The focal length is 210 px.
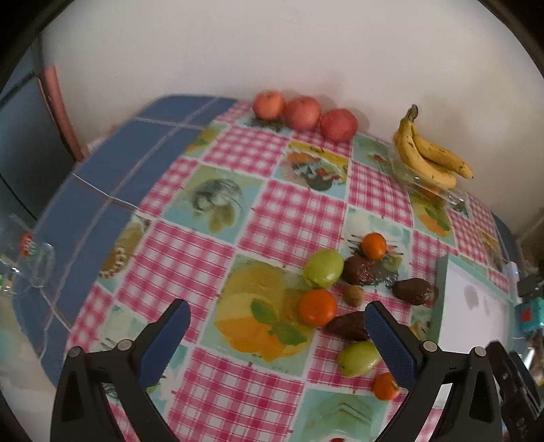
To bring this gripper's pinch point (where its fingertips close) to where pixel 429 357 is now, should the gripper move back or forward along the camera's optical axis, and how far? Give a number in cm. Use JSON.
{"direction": "back", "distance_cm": 7.8}

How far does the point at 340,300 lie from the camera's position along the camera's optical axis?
0.753 ft

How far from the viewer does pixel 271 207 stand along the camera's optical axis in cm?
28.2

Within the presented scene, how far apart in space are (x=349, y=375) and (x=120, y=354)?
0.196 meters

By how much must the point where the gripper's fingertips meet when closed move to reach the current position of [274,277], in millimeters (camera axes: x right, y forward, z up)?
(-1, 105, -9)

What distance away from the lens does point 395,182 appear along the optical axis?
0.347 meters

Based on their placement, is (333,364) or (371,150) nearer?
(333,364)

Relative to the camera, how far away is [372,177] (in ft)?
1.106

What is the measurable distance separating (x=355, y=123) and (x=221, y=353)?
1.443ft

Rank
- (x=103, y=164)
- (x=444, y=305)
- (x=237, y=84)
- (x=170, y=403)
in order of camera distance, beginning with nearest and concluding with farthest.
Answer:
(x=170, y=403) → (x=444, y=305) → (x=103, y=164) → (x=237, y=84)

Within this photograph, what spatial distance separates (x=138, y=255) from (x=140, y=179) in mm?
147

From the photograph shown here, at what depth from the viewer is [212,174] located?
0.992 feet

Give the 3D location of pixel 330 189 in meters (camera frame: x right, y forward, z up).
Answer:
(0.085, 0.306, 0.075)

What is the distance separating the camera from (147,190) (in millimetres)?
278

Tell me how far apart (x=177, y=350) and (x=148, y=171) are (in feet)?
0.938

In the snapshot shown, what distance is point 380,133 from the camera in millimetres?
406

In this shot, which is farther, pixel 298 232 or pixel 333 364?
pixel 298 232

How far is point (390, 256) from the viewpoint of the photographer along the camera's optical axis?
0.870 ft

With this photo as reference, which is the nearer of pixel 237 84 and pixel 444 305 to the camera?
pixel 444 305

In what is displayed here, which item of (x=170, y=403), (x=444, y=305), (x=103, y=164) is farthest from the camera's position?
(x=103, y=164)

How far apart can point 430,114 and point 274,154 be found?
1.233 feet

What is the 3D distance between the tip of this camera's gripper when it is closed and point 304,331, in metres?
0.106

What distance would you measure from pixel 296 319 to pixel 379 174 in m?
0.309

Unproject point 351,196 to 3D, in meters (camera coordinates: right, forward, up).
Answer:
(0.118, 0.305, 0.067)

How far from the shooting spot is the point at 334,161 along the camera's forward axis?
0.344 meters

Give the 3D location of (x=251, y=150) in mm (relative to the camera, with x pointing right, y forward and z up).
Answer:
(-40, 333, 151)

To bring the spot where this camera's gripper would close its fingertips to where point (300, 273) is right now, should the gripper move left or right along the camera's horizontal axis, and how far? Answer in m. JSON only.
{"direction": "right", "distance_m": 0.029}
